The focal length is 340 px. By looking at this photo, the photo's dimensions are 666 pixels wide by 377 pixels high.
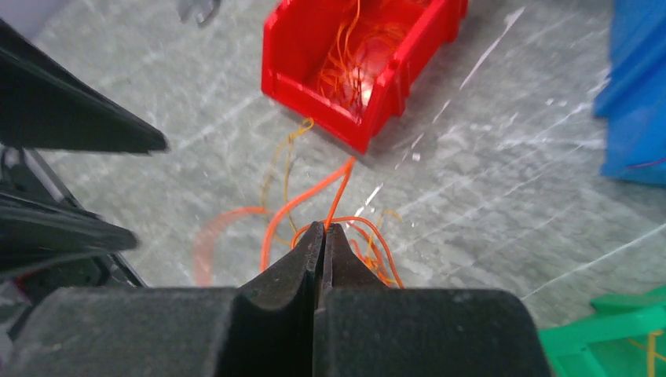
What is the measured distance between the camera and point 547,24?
1.011ft

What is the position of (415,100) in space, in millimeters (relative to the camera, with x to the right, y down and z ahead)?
(71, -80, 317)

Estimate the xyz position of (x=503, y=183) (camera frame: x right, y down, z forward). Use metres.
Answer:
(0.136, -0.003, 0.281)

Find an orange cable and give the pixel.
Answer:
(339, 184)

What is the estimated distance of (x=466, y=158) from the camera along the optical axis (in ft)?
0.96

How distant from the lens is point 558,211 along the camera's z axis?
266 mm

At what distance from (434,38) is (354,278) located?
268 mm

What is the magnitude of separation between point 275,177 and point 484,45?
0.764 ft

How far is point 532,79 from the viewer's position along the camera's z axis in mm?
298

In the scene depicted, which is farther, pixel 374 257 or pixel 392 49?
pixel 392 49

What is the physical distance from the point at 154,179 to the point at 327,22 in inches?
9.44

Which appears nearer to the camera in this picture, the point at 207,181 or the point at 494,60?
the point at 494,60

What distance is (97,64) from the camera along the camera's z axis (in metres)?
0.42

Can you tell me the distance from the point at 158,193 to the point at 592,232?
394mm

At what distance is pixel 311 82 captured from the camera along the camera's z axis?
0.34 metres

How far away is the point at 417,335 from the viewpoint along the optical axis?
0.03 m

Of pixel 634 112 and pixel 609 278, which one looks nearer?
pixel 634 112

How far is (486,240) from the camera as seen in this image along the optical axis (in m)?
0.27
